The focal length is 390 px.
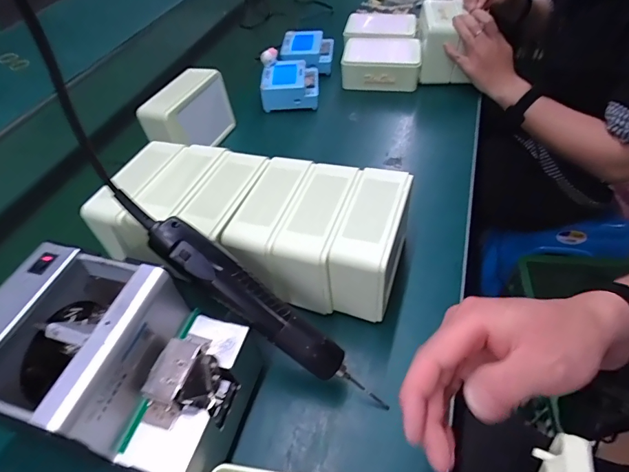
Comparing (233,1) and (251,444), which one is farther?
(233,1)

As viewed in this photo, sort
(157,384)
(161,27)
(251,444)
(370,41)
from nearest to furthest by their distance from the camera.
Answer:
(157,384) → (251,444) → (370,41) → (161,27)

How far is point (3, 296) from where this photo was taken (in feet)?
0.97

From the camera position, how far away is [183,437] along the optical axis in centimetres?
28.5

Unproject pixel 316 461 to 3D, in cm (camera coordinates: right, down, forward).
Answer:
(0.2, 19.4, 33.8)

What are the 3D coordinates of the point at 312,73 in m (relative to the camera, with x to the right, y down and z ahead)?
(-0.003, -0.294, 0.716)

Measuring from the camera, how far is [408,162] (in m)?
0.60

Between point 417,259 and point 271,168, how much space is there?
206mm

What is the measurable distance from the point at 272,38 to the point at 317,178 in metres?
0.67

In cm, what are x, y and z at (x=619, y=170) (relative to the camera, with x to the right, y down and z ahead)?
(44.9, -9.6, 58.2)

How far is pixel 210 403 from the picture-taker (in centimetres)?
30.5

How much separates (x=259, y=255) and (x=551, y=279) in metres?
0.71

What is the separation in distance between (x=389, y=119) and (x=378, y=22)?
23.6 centimetres

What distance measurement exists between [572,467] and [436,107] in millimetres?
594

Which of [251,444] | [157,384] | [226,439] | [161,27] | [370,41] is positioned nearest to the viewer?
[157,384]

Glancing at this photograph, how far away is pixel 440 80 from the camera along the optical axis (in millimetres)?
720

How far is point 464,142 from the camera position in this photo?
60.6 cm

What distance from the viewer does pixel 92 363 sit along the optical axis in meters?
0.26

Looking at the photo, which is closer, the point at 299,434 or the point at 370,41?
the point at 299,434

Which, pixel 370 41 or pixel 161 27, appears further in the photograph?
pixel 161 27

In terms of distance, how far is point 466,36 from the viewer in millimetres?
651

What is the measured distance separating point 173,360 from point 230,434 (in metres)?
0.08

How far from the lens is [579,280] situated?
0.81m
